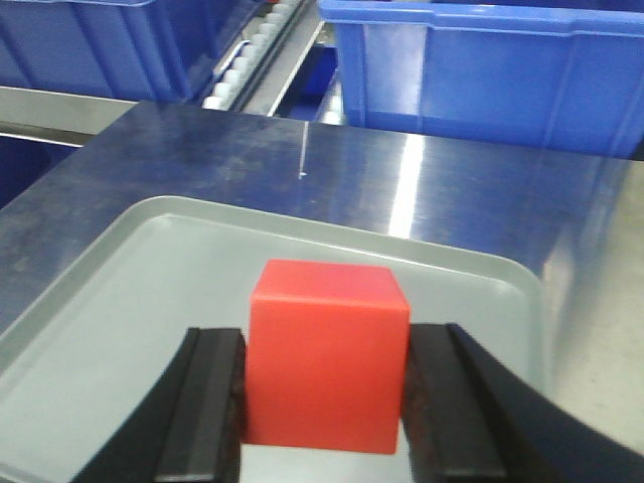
Estimate depth: point (372, 400). I need it in m. Just the number.
Answer:
0.105
Distance of point (136, 178) from the lens? I need it in m. Just the number.
Answer:
0.491
Order point (471, 427) and point (194, 163) by distance to the camera: which is closest?
Answer:
point (471, 427)
How far is point (471, 427) from point (386, 417)? I need it in m. Just the number.
Answer:
0.027
Compute the depth of point (386, 417) in camera coordinates. I need it in m. Just the number.
Answer:
0.107
From the camera, how far is point (453, 161)? I need it in m. Just the number.
Answer:
0.487
